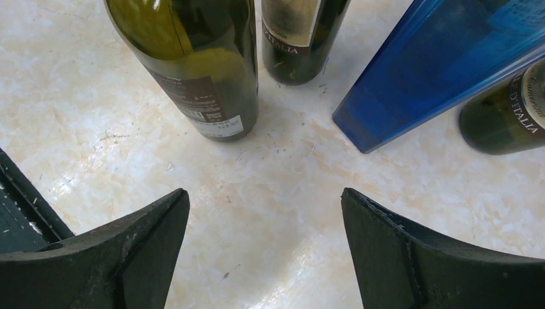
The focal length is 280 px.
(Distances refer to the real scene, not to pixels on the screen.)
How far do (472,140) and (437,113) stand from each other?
0.173 m

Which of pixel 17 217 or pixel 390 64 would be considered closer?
pixel 390 64

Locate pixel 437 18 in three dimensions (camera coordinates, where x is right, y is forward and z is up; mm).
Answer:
(81, 134, 67)

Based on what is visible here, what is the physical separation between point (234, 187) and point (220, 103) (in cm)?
12.8

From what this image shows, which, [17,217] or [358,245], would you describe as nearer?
[358,245]

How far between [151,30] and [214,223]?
21.2cm

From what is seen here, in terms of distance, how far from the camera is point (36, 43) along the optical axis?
327mm

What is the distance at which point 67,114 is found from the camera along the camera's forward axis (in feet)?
1.023

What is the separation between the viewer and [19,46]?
32.6 cm

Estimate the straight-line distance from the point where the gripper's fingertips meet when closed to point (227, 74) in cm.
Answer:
7.4

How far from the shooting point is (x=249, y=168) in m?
0.306

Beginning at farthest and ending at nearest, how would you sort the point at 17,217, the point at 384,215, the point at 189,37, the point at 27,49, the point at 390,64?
the point at 27,49 > the point at 17,217 > the point at 390,64 > the point at 189,37 > the point at 384,215

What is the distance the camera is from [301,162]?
310 millimetres

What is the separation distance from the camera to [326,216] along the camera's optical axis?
299mm

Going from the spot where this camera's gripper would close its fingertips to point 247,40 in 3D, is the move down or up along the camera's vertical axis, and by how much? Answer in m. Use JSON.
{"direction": "up", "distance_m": 0.086}

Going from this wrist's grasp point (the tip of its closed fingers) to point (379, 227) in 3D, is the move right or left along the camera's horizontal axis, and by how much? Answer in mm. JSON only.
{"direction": "right", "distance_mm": 42}

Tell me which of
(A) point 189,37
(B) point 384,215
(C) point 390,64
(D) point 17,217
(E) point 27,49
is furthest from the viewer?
(E) point 27,49

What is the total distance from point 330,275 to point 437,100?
20.2 cm

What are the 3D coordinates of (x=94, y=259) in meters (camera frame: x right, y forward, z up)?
(-0.044, 0.068, -0.025)

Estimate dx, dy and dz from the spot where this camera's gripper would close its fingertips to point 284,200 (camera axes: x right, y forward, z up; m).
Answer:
(0.017, 0.152, -0.027)

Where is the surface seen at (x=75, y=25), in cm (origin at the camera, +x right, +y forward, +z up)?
(-23.9, 33.3, 15.9)

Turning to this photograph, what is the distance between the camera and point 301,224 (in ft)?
0.974

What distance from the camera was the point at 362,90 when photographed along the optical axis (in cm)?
22.7

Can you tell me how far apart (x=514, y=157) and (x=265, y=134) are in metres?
0.291

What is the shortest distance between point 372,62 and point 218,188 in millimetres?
195

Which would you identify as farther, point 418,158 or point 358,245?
point 418,158

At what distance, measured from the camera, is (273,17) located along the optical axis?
0.221m
